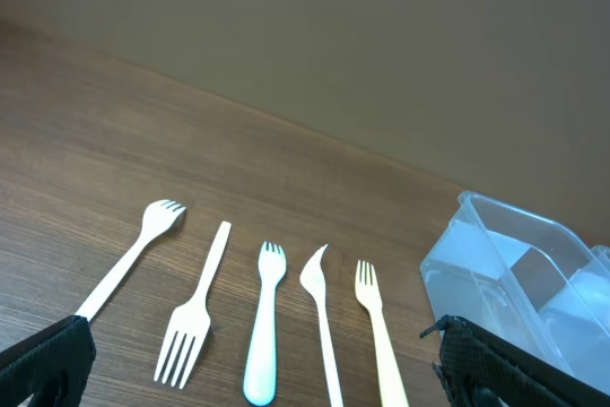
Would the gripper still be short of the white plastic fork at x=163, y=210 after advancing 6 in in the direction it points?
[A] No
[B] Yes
B
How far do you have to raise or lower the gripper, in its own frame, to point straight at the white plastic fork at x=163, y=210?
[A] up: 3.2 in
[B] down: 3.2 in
B
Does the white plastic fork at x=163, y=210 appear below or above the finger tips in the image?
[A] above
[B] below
A
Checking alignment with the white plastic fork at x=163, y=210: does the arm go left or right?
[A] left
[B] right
A
